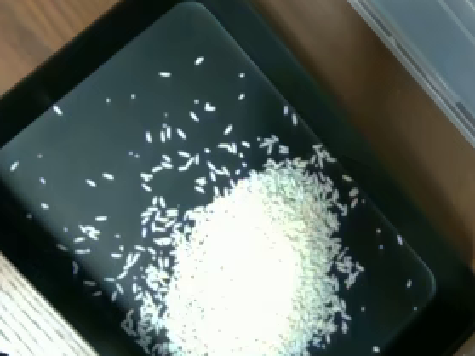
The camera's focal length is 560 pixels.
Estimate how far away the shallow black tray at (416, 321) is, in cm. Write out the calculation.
Actual size: about 20.1 cm
Edge pixels: (97, 350), (342, 118)
Apparent size = sqrt((342 - 97)^2 + (350 - 118)^2) = 337 px
Distance from the camera = focal length * actual size / apparent size = 560 * 20.1 / 337 = 33.4 cm
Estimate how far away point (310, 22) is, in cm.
35.3
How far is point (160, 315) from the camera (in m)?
0.331
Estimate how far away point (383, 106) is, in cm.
36.0
